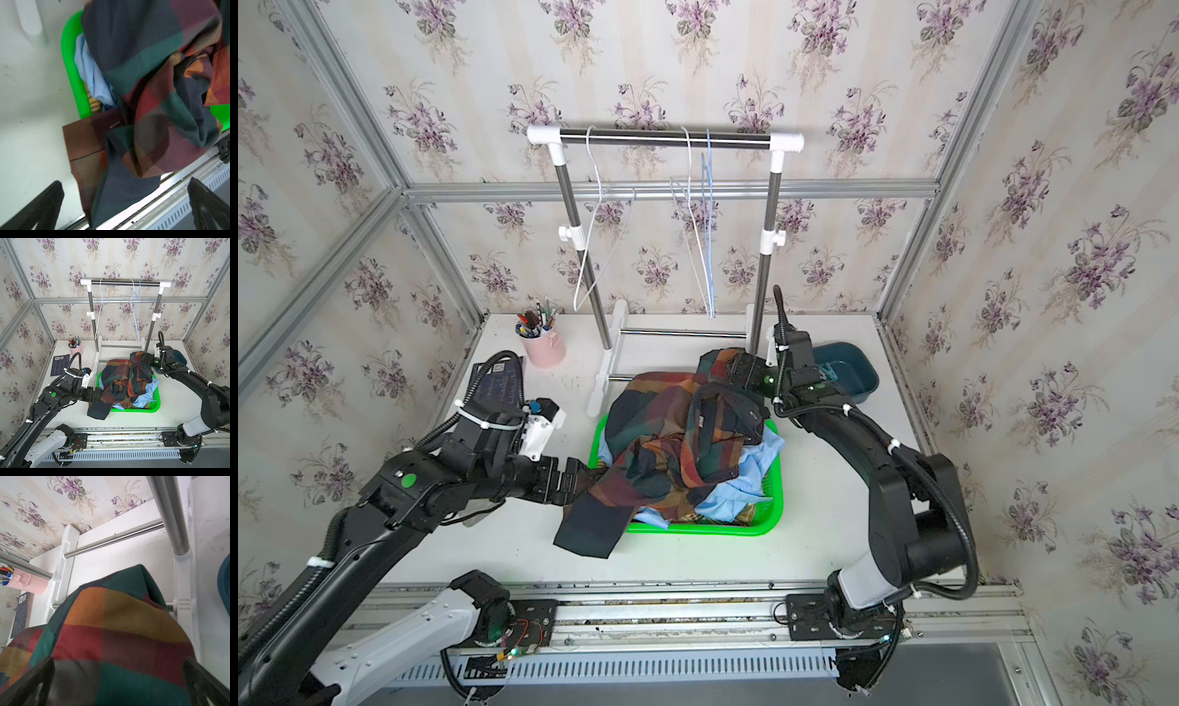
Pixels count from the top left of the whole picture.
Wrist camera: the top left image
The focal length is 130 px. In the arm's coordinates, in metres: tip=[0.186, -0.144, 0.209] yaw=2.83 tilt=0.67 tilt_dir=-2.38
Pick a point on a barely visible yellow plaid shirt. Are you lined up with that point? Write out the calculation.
Barely visible yellow plaid shirt: pixel (94, 103)
Spot straight below the gripper: (108, 164)
Error right in the image ≈ -0.013 m
Error up in the image ≈ 0.074 m
Image right, in the arm's axes = (cos(yaw), sin(yaw)) = (cos(2.83), sin(2.83)) = (-0.952, 0.307)
Image up, in the arm's axes = (-sin(yaw), cos(yaw)) = (-0.307, -0.952)
Move = error right * image right + error up * image up = -0.013 * (-0.952, 0.307) + 0.074 * (-0.307, -0.952) = (-0.010, -0.074) m
Target = tip + move = (0.186, -0.144) + (-0.010, -0.074) = (0.176, -0.218) m
Distance to move = sqrt((-0.010)^2 + (-0.074)^2) = 0.075 m
Lined up (within 0.02 m)? 0.075 >= 0.02, so no
